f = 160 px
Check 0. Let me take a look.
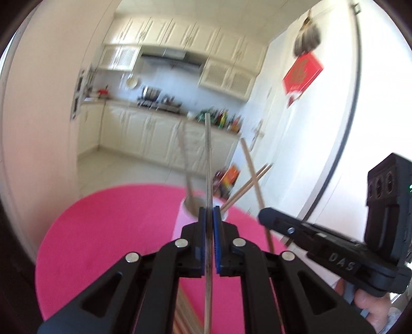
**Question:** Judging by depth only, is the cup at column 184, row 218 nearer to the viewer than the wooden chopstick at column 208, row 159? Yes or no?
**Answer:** No

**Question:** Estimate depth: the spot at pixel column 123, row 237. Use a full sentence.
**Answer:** The distance from the camera to the spot at pixel column 123, row 237 is 251 mm.

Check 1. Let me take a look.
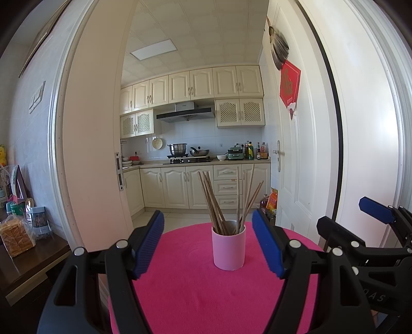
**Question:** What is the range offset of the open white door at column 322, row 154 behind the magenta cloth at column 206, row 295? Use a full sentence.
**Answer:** In this image, the open white door at column 322, row 154 is behind the magenta cloth at column 206, row 295 by roughly 242 mm.

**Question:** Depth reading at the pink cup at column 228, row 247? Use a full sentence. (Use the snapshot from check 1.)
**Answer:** The distance between the lens and the pink cup at column 228, row 247 is 315 mm.

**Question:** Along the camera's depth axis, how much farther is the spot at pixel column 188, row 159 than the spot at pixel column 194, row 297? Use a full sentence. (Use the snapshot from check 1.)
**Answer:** Along the optical axis, the spot at pixel column 188, row 159 is offset behind the spot at pixel column 194, row 297 by 2196 mm.

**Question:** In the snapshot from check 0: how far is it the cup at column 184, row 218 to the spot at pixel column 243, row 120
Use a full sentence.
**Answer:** Measured point to point, the cup at column 184, row 218 and the spot at pixel column 243, row 120 are 2097 mm apart.

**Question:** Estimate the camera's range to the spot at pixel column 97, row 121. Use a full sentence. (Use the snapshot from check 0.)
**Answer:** The spot at pixel column 97, row 121 lies at roughly 1796 mm from the camera.

